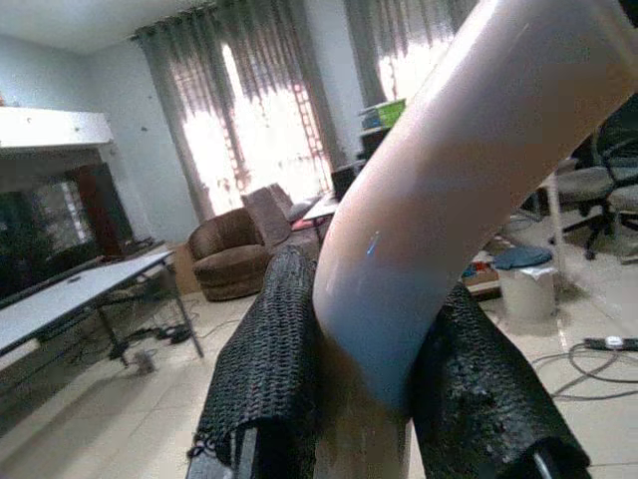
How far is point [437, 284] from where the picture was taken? roughly 61 millimeters
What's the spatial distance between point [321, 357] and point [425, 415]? roughly 18 millimeters
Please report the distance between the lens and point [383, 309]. roughly 61 millimeters
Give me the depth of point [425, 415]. roughly 63 millimeters
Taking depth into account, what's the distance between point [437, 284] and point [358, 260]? roughly 12 millimeters
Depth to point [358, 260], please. roughly 61 millimeters
